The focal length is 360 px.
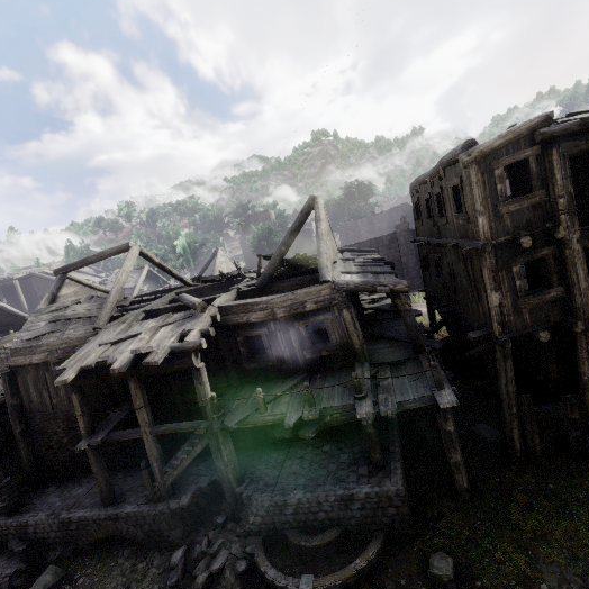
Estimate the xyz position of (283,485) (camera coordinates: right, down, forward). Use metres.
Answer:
(-0.33, 6.02, 11.46)

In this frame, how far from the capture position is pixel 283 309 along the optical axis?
12.7 meters

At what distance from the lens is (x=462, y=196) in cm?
1096

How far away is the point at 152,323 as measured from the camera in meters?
12.9

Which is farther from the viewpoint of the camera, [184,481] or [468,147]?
[184,481]

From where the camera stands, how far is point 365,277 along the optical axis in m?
13.5

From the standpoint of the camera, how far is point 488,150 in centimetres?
1002

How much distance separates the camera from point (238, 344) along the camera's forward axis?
1335 cm

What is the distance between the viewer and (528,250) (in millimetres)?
10354

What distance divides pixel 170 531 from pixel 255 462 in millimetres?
3352

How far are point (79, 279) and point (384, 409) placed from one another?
17.8 m

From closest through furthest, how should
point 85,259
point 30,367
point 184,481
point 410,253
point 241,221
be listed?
point 184,481
point 30,367
point 85,259
point 410,253
point 241,221

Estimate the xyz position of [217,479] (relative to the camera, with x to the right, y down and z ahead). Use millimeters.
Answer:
(-2661, 6418, 12612)

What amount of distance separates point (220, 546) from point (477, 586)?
7011 millimetres

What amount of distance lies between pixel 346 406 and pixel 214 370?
18.1 ft

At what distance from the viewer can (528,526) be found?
934 cm

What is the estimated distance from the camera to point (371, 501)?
10046 millimetres

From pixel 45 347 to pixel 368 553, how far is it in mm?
13918

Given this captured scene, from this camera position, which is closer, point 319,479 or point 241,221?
point 319,479

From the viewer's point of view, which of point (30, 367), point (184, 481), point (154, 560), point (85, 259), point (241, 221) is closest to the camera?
point (154, 560)

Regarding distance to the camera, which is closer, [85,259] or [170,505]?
[170,505]

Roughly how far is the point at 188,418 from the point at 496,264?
12143mm

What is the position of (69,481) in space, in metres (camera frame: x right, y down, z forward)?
(-9.50, 7.90, 15.42)
